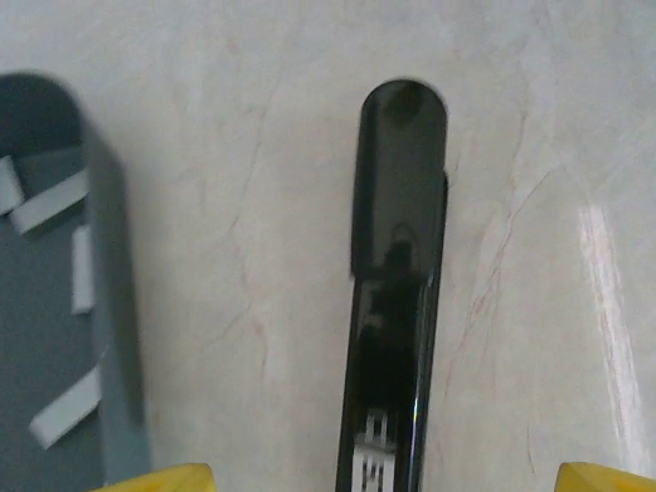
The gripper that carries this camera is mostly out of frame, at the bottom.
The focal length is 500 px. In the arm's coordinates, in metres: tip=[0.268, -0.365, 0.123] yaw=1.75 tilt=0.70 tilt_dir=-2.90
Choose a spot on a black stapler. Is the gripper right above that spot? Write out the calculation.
Black stapler: pixel (393, 316)
Spot straight below the gripper: (394, 463)
Gap right in the image: about 0.001 m
Gap up in the image: about 0.048 m
Image right, in the arm's axes = (cos(yaw), sin(yaw)) = (cos(1.75), sin(1.75)) = (-0.178, 0.984)
Image up, in the arm's axes = (-sin(yaw), cos(yaw)) = (-0.984, -0.178)
Move = gap right * image right + gap up * image up = 0.001 * (-0.178, 0.984) + 0.048 * (-0.984, -0.178) = (-0.047, -0.008) m
Goal = tip + move = (0.268, -0.365) + (-0.047, -0.008) = (0.221, -0.373) m
Length of the move = sqrt((-0.047)^2 + (-0.008)^2) = 0.048 m
Lined up (within 0.02 m)? 0.048 >= 0.02, so no
